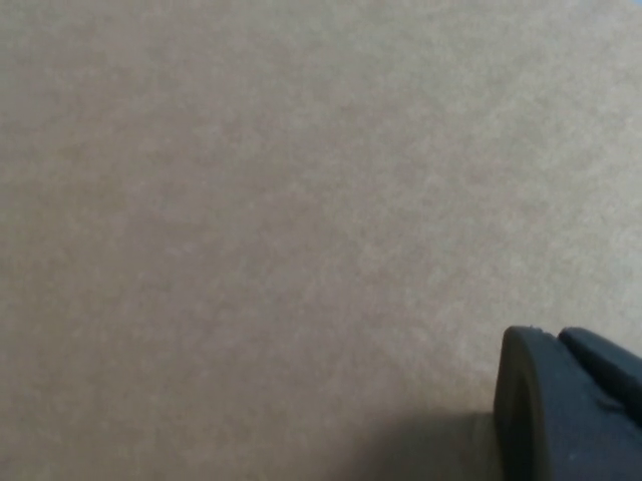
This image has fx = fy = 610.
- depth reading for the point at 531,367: 9.7 cm
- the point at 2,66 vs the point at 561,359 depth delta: 6.4 cm
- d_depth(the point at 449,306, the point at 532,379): 4.2 cm
